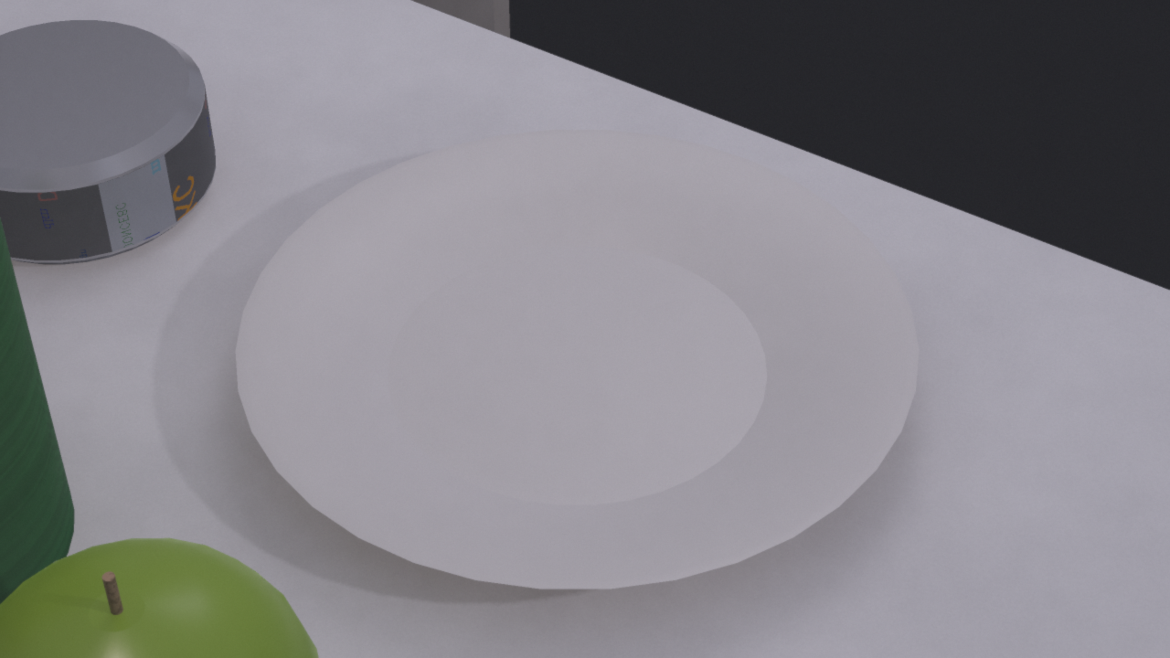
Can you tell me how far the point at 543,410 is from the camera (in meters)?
0.533

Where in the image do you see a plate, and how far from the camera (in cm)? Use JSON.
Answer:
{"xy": [577, 359], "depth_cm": 54.8}

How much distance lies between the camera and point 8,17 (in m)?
0.683

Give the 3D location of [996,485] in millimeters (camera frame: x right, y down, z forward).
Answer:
(107, 41, 517)

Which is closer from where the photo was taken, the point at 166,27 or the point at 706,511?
the point at 706,511

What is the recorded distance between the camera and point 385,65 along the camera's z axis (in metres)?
0.661

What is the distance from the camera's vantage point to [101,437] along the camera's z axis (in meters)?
0.531

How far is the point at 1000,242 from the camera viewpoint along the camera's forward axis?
1.940 feet

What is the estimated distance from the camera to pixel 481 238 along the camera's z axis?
1.909 feet

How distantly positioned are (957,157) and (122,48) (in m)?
1.227

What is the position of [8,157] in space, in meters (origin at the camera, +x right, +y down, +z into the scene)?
(-0.164, -0.049, 0.566)

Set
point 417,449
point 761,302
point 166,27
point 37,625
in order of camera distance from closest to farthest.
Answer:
point 37,625, point 417,449, point 761,302, point 166,27

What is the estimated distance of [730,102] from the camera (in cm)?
180.1

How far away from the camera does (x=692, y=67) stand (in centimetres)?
184.4

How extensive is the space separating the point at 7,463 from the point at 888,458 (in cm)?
22.4

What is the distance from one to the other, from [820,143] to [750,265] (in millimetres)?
1204

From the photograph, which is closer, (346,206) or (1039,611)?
(1039,611)

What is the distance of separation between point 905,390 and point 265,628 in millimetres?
193
